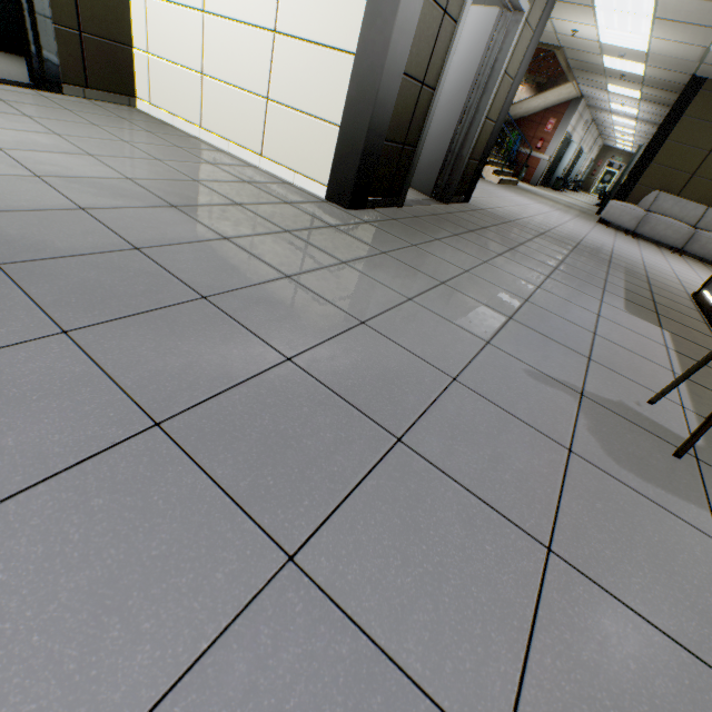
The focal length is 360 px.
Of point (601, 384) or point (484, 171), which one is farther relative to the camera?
point (484, 171)

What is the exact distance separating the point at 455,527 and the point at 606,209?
11.3 meters

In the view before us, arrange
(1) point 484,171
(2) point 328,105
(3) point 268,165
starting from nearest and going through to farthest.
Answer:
(2) point 328,105
(3) point 268,165
(1) point 484,171

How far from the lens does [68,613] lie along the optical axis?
61cm

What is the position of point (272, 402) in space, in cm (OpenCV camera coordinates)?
(-27, 15, 113)

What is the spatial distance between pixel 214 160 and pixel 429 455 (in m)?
3.59

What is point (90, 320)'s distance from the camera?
1.20 meters

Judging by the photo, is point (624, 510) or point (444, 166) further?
point (444, 166)

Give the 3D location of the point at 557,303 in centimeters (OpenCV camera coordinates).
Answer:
(160, -42, 281)

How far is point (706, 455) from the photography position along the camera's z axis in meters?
1.60

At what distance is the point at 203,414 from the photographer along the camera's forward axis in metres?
1.02

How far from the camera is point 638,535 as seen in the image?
111cm

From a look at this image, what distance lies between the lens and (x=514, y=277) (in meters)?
3.06

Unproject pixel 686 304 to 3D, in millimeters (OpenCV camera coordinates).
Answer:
(3875, -606, 4168)

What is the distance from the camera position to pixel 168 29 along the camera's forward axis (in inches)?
151

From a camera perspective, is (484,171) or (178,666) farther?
(484,171)

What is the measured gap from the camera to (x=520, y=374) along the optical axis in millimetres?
1723

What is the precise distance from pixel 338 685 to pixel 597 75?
1475 cm

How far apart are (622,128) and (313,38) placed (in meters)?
21.6

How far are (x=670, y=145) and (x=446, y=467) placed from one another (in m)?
11.7

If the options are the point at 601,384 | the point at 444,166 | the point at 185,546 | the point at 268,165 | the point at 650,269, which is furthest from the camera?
the point at 650,269

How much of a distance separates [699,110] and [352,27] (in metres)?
9.89

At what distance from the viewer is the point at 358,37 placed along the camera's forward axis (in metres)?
2.76
